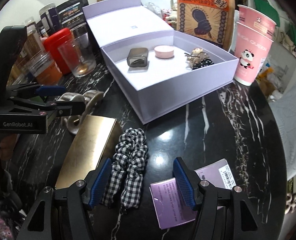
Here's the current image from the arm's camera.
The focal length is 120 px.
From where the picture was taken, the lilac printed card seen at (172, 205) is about 93 millimetres away.
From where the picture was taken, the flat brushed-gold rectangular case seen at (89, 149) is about 112 millimetres away.
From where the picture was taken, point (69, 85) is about 268 millimetres away.
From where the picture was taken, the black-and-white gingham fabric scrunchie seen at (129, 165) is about 116 millimetres away.
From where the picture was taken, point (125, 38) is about 258 millimetres away.
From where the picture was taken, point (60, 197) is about 55 millimetres away.
